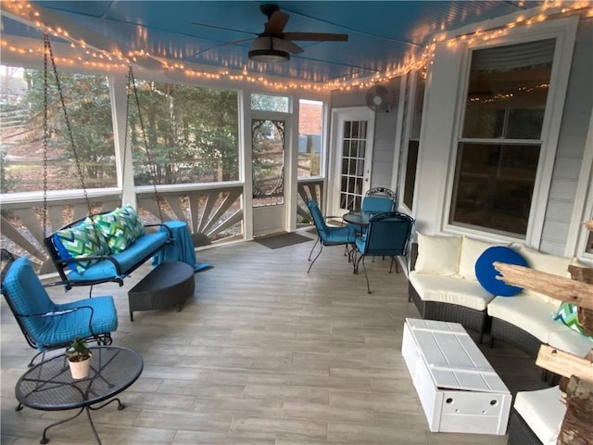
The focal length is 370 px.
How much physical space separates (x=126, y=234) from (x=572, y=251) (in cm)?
434

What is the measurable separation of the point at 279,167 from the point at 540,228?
4112 millimetres

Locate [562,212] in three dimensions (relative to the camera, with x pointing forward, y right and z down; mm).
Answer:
(3213, 2344, -86)

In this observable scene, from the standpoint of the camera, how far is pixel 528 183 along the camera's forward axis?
136 inches

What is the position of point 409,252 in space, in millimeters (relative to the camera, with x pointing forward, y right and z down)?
(4871, 1502, 402)

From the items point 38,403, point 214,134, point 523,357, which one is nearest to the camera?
point 38,403

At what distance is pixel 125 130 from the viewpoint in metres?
4.72

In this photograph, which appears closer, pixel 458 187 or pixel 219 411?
pixel 219 411

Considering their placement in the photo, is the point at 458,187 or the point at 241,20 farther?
the point at 458,187

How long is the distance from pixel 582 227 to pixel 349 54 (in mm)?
3143

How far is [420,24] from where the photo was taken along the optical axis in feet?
11.5

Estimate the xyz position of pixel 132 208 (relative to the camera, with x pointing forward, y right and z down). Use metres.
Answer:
(4.49, -2.02, -0.18)

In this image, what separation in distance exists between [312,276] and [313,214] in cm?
80

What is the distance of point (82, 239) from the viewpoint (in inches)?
137

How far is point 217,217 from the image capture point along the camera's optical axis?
5.83m

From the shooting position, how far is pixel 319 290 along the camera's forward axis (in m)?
4.27

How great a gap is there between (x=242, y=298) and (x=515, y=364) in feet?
8.51

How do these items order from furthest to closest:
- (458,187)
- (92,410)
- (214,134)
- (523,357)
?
(214,134) > (458,187) > (523,357) > (92,410)

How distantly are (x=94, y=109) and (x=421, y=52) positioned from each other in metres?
4.12

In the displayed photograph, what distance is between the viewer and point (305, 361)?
2.91 metres

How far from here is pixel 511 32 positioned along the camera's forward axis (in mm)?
3414

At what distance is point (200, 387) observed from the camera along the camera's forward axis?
8.45 feet

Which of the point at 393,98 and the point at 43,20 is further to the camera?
the point at 393,98
